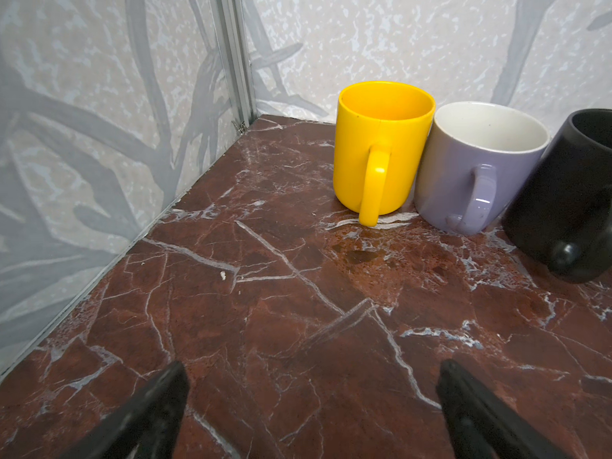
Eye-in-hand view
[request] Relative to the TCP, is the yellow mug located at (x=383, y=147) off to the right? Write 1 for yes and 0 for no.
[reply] 1
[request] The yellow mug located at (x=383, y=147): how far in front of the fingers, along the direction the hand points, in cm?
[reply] 13.8
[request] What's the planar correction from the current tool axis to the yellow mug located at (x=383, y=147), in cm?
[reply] 5.6 right and 5.1 up
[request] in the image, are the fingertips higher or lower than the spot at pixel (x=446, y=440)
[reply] higher
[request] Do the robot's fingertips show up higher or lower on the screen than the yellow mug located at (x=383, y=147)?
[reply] lower
